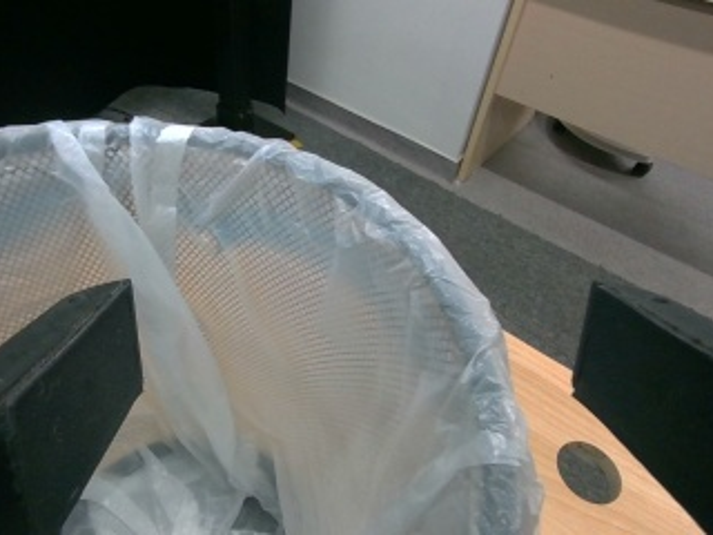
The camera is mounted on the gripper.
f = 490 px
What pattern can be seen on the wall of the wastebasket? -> It has a fine crisscross mesh pattern.
Compared with the bag seen at (212, 335), is the spot at pixel (542, 444) farther from the camera? Write 1 for yes and 0 for no. -> 1
What distance separates the spot at pixel (662, 493) from the camera? Report lengths in centimeters. Digits only. -> 40.1
Distance of the bag seen at (212, 335) relative to the spot at pixel (645, 203)? Report lengths in centimeters. Digits only. -> 180.2
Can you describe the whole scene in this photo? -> A mesh wastebasket with a translucent plastic liner stands on a light wooden surface, seen between two dark gripper jaws. Behind it are a grey floor, a pale wall or panel and light wooden furniture. The setting looks like an office or lab.
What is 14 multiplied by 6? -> Eighty-four
Looking at this photo, is the spot at pixel (422, 371) or the spot at pixel (645, 203) farther from where the picture was taken? -> spot at pixel (645, 203)
